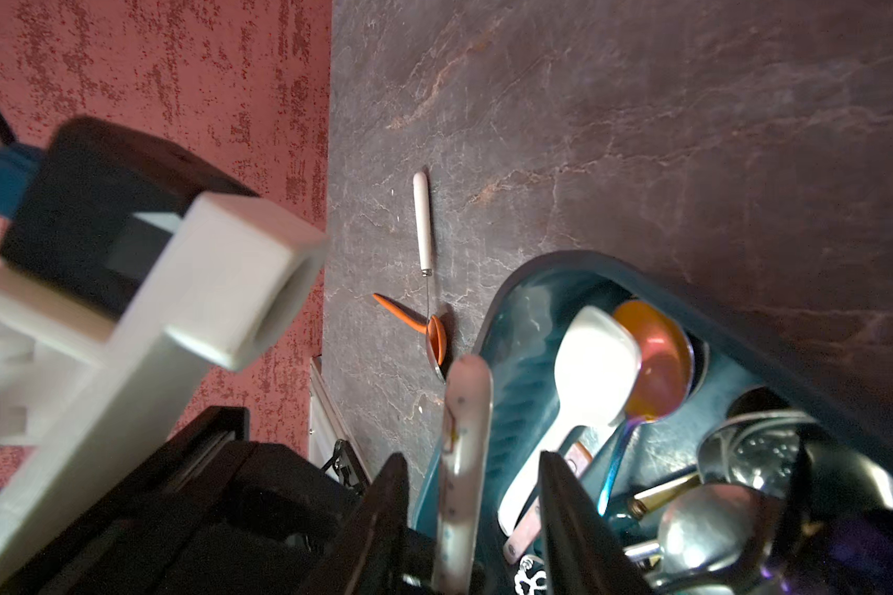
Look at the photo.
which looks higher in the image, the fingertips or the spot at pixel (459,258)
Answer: the spot at pixel (459,258)
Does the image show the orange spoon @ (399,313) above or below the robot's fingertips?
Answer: above
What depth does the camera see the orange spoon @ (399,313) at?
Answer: 0.364m
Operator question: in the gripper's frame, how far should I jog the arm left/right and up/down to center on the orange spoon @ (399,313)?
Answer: 0.076m left; 0.108m down
